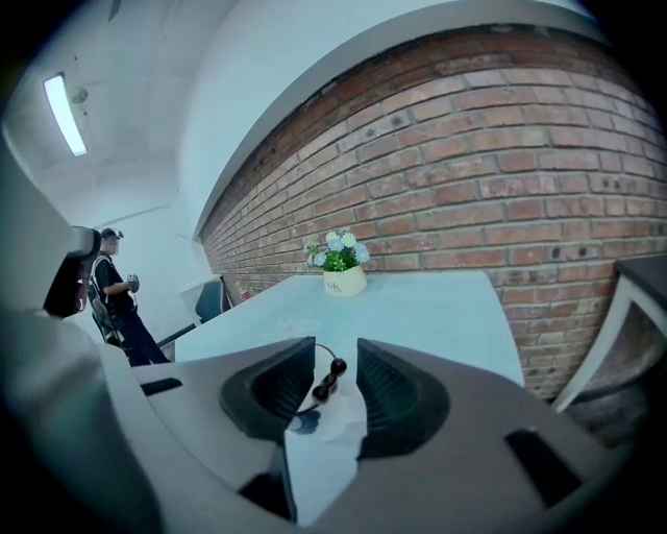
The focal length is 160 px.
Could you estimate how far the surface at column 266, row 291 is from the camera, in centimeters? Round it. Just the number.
67
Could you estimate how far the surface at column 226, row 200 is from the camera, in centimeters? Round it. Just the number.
107
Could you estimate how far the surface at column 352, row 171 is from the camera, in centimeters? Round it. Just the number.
46
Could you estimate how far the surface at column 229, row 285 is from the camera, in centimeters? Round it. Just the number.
178
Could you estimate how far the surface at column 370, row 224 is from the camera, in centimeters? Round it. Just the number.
49
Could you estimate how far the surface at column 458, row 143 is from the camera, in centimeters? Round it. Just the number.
27
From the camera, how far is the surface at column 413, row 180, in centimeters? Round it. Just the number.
37
